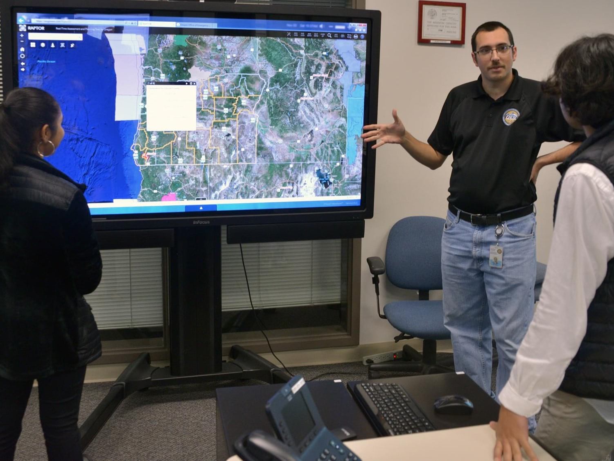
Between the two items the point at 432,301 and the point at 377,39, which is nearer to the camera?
the point at 377,39

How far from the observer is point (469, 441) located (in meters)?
1.23

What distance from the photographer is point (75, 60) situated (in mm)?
2529

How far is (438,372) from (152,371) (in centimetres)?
155

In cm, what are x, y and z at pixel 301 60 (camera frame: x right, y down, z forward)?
(-2, -80, 276)

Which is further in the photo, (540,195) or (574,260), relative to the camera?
(540,195)

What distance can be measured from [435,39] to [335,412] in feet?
8.79

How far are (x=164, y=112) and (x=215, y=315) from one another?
1.04 meters

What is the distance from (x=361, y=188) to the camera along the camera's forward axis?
293 centimetres

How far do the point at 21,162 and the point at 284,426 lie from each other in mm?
1227

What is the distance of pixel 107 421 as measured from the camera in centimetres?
284

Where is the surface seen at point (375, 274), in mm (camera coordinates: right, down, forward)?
(371, 241, 3197)

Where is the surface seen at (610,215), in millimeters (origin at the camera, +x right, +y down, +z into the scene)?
(589, -29, 1141)

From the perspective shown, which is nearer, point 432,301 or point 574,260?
point 574,260

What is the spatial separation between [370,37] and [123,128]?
1.22 m

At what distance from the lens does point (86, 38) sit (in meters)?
2.52

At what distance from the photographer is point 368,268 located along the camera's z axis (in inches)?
142

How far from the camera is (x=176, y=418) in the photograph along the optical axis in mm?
2871

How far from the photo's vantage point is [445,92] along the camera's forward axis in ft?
11.7

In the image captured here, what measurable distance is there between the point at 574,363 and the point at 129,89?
2.10m

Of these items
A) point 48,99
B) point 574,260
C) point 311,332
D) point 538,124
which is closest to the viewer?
point 574,260

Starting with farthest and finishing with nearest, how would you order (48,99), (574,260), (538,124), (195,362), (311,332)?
(311,332) → (195,362) → (538,124) → (48,99) → (574,260)

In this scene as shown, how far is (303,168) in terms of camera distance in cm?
285
